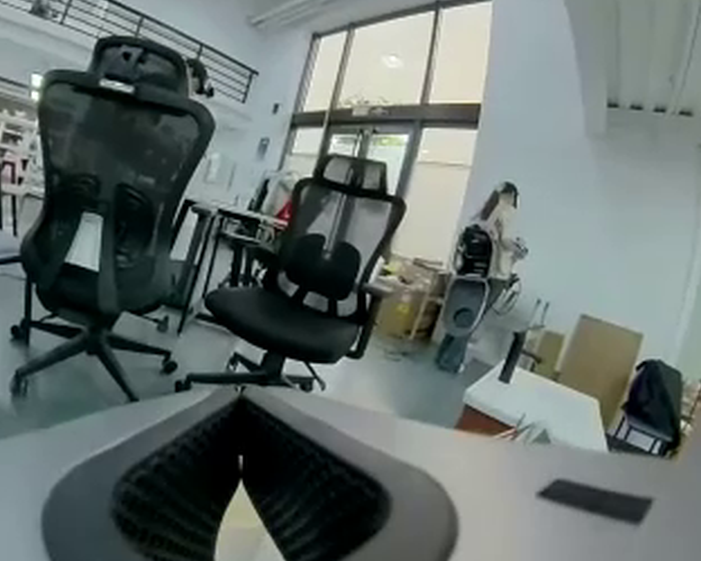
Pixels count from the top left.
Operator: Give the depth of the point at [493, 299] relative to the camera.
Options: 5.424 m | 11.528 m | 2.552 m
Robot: 2.552 m
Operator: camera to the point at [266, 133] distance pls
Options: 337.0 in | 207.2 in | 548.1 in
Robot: 207.2 in
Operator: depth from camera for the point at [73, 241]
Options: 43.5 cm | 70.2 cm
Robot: 70.2 cm
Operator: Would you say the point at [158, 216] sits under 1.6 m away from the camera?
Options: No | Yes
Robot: Yes
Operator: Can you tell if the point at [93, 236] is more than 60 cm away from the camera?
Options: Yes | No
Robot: Yes
